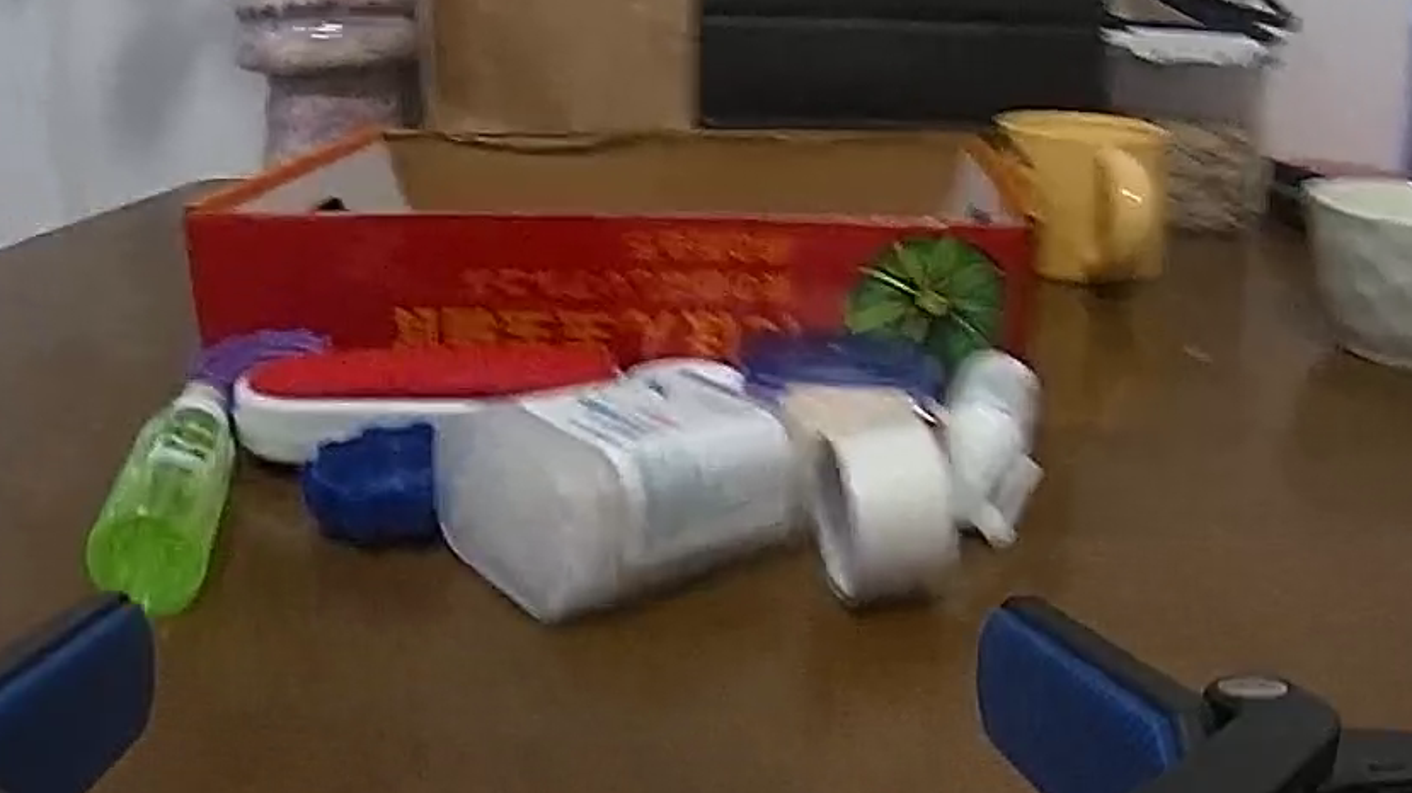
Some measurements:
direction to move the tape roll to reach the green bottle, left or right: left
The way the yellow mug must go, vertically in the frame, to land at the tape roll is down.
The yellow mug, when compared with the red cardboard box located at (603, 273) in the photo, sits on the right.
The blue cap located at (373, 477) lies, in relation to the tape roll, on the left side of it in the image.
